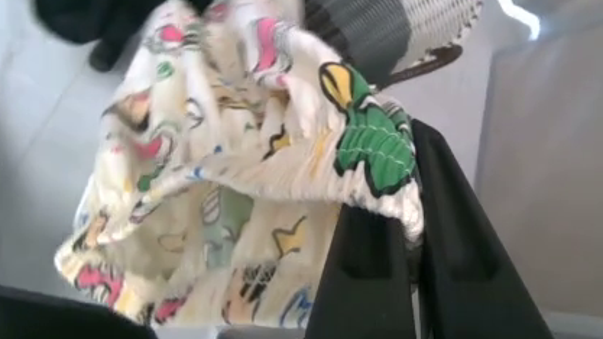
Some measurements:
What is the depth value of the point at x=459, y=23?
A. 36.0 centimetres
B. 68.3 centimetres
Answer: B
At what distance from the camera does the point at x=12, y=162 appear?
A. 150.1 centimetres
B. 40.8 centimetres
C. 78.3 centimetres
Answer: C
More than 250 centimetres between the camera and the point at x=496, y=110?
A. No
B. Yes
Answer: A
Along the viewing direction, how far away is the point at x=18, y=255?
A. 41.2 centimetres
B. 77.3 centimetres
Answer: B
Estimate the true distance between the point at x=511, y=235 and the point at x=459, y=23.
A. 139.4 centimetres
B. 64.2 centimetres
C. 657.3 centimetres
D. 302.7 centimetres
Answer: B
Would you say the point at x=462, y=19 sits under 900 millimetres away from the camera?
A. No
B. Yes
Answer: B
